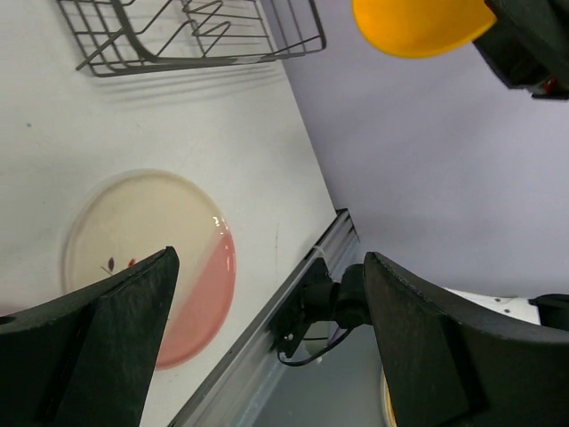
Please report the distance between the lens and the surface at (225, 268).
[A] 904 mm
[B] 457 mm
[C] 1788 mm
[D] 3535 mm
B
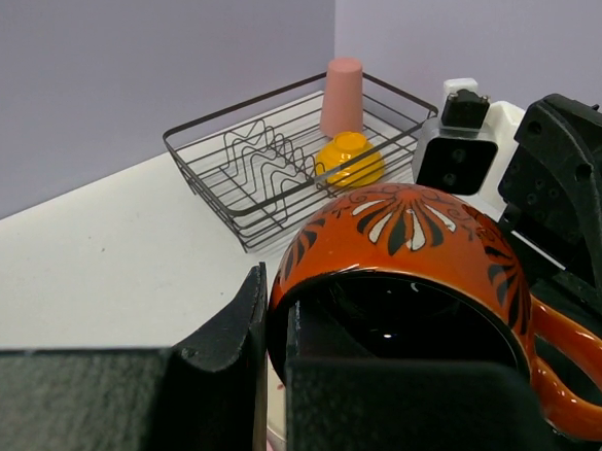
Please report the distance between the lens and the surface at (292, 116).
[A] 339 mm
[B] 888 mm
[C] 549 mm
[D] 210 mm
B
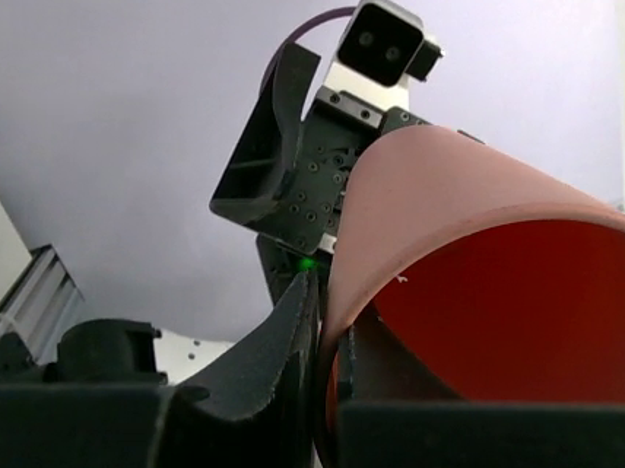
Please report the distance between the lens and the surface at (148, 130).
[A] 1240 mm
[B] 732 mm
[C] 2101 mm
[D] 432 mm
B
